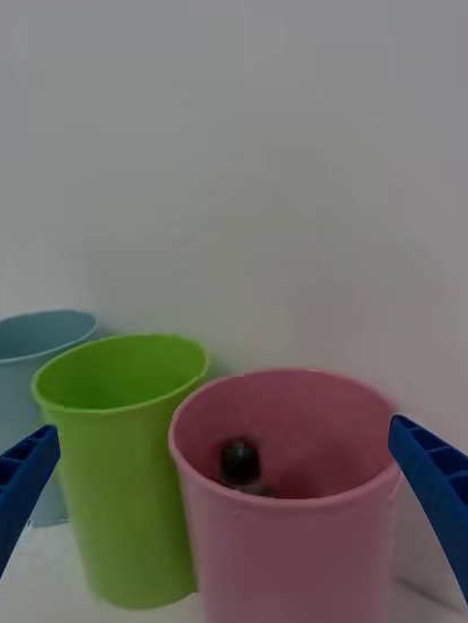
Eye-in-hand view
1. Work out how far the tall round pink plastic bin at (294, 541) is from the camera's viewpoint. Give it in inches. Return JSON.
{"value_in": 9.8}
2. Please determine whether the point at (51, 209) is closer to the camera than the point at (404, 209). Return JSON.
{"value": false}
3. Camera distance of the point at (12, 427), in inches? Return JSON.
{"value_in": 18.4}
4. Say the depth of the point at (169, 299). Give it in inches. Return JSON.
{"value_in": 19.9}
5. How far is the point at (389, 370) from where the picture was taken, in inches? Return JSON.
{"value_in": 14.6}
6. how far the point at (404, 209) from the tall round pink plastic bin at (294, 541)
Give it in inches. Return JSON.
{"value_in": 9.4}
7. camera to the point at (240, 120) distance pls
Give it in inches. Return JSON.
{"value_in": 15.3}
